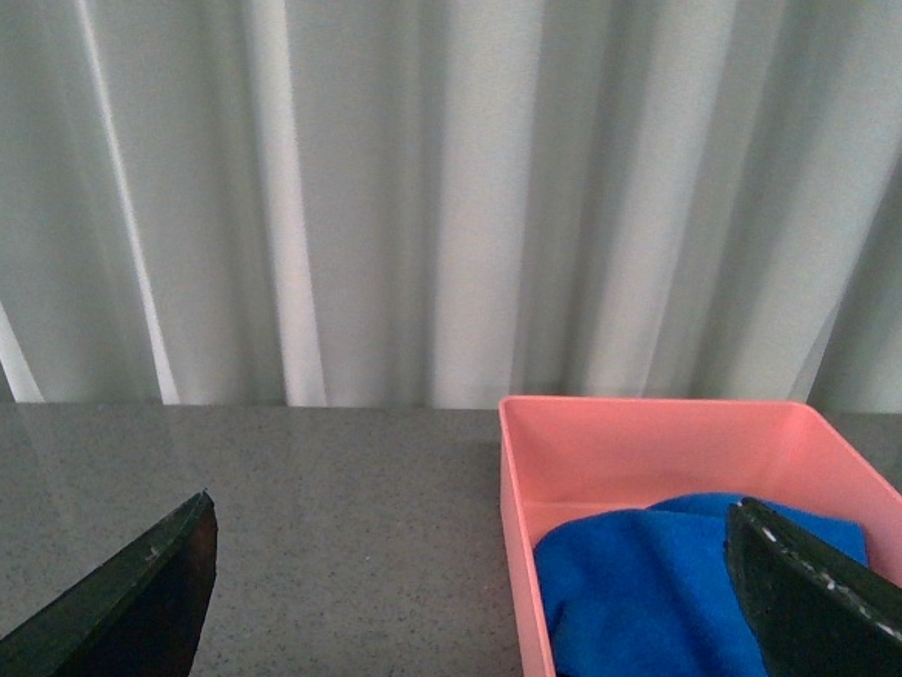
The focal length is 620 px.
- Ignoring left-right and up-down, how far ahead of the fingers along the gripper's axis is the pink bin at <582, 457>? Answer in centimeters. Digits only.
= 32.8
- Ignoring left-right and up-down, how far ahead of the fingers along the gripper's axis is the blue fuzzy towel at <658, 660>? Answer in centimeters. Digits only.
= 14.3
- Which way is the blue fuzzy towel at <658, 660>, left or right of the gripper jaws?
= right
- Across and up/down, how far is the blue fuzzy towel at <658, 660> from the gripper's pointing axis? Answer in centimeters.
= 13.2 right and 24.3 down
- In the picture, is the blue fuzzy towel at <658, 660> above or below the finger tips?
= below
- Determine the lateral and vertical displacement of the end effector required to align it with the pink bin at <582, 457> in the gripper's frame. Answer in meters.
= 0.133 right and 0.241 down
